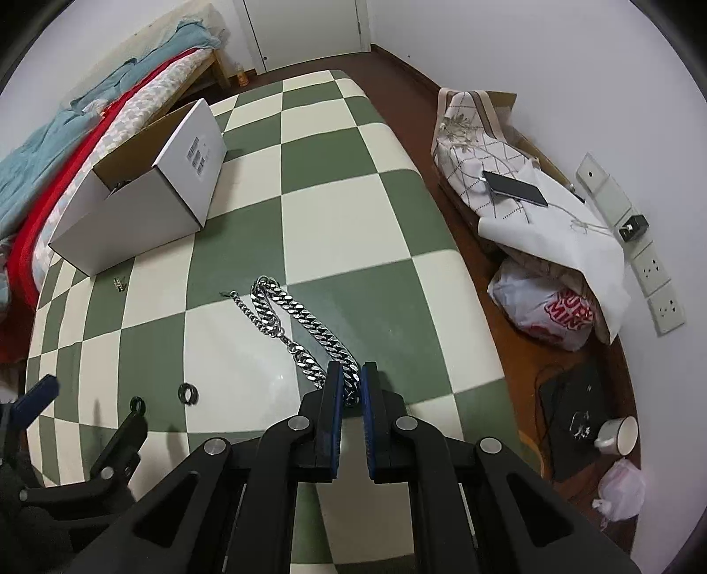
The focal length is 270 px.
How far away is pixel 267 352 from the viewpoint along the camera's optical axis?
144 mm

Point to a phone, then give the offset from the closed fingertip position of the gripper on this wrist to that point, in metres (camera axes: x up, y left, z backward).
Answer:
[515, 188], offset (0.279, -0.355, -0.351)

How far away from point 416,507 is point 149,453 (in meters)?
0.175

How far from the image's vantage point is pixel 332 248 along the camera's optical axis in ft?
0.548

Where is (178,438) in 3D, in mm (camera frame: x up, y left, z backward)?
(-85, 106, -126)

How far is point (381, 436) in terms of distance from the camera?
7.3 cm

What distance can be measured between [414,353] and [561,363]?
2.011ft

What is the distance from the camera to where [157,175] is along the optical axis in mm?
132

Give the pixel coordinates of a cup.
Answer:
(619, 435)

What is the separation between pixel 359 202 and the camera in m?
0.181

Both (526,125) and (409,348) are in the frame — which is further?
(526,125)

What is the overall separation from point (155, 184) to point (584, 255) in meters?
0.569

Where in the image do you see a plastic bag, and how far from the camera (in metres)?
[548,309], 0.433 metres

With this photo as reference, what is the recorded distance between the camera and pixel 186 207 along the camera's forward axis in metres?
0.166

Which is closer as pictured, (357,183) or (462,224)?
(357,183)

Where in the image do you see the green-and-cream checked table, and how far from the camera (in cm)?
(336, 176), 19.6 cm

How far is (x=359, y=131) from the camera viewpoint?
0.222 metres

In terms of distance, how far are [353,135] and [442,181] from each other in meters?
0.529

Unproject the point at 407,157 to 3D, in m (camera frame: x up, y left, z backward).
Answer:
(0.118, -0.046, -0.201)

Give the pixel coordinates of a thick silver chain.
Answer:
[287,309]

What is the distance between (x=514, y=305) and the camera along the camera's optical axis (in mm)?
512

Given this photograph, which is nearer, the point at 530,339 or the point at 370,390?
the point at 370,390
